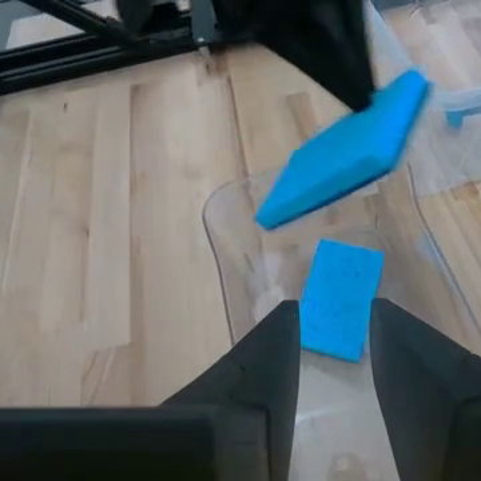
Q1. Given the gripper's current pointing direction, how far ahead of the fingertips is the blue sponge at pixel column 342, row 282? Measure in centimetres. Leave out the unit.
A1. 25.8

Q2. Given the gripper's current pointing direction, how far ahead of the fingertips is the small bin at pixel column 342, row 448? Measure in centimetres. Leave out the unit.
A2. 16.7

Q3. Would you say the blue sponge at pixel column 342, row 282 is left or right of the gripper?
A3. right

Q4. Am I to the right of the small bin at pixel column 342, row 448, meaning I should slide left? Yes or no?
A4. No.

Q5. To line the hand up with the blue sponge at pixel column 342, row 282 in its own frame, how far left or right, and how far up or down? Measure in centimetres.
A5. right by 3.1; down by 11.5

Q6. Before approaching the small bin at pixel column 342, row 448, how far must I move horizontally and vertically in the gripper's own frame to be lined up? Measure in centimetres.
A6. right by 2.6; down by 21.7

